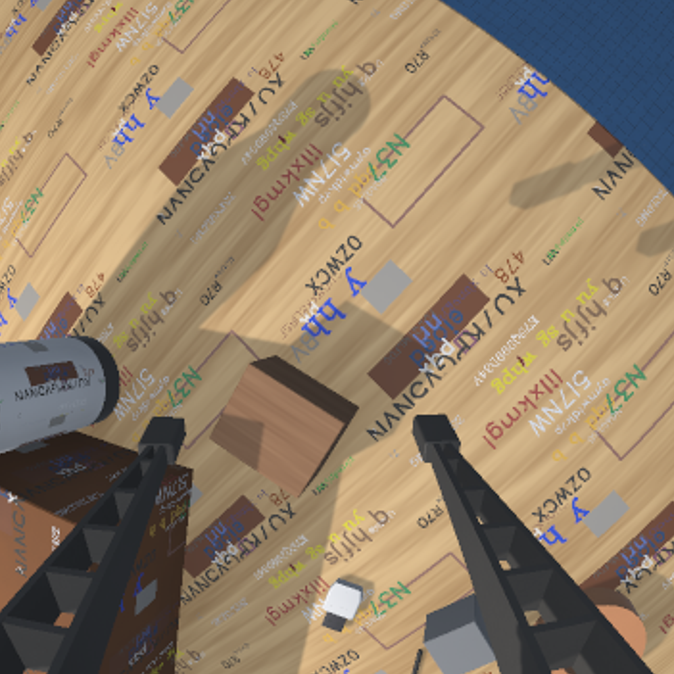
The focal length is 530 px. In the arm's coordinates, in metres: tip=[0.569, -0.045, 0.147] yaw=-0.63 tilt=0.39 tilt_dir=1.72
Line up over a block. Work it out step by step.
Block: pixel (283, 423)
Spot straight below the gripper: (353, 383)
Error right in the image ≈ -0.025 m
Error up in the image ≈ -0.013 m
Image right, in the arm's axes = (cos(yaw), sin(yaw)) = (cos(-0.63), sin(-0.63)) = (0.808, -0.589)
Image up, in the arm's axes = (-sin(yaw), cos(yaw)) = (0.589, 0.808)
Move = error right × image right + error up × image up = -0.025 × (0.808, -0.589) + (-0.013) × (0.589, 0.808) = (-0.028, 0.004) m
New position = tip + move = (0.569, -0.045) + (-0.028, 0.004) = (0.541, -0.041) m
Length of the move = √((-0.028)² + 0.004²) = 0.028 m
Lined up before the move (within 0.02 m)? 0.028 ≥ 0.02, so no
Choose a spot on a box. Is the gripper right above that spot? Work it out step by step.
Box: pixel (31, 519)
Spot straight below the gripper: (353, 383)
Error right in the image ≈ -0.125 m
Error up in the image ≈ -0.056 m
Image right, in the arm's axes = (cos(yaw), sin(yaw)) = (cos(-0.63), sin(-0.63)) = (0.808, -0.589)
Image up, in the arm's axes = (-sin(yaw), cos(yaw)) = (0.589, 0.808)
Move = error right × image right + error up × image up = -0.125 × (0.808, -0.589) + (-0.056) × (0.589, 0.808) = (-0.134, 0.028) m
New position = tip + move = (0.569, -0.045) + (-0.134, 0.028) = (0.435, -0.017) m
Length of the move = √((-0.134)² + 0.028²) = 0.137 m
Lined up (within 0.02 m)? 0.137 ≥ 0.02, so no
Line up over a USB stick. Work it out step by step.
USB stick: pixel (340, 603)
Spot straight below the gripper: (353, 383)
Error right in the image ≈ -0.003 m
Error up in the image ≈ -0.123 m
Image right, in the arm's axes = (cos(yaw), sin(yaw)) = (cos(-0.63), sin(-0.63)) = (0.808, -0.589)
Image up, in the arm's axes = (-sin(yaw), cos(yaw)) = (0.589, 0.808)
Move = error right × image right + error up × image up = -0.003 × (0.808, -0.589) + (-0.123) × (0.589, 0.808) = (-0.075, -0.098) m
New position = tip + move = (0.569, -0.045) + (-0.075, -0.098) = (0.494, -0.143) m
Length of the move = √((-0.075)² + (-0.098)²) = 0.123 m
Lined up before the move (within 0.02 m)? 0.123 ≥ 0.02, so no
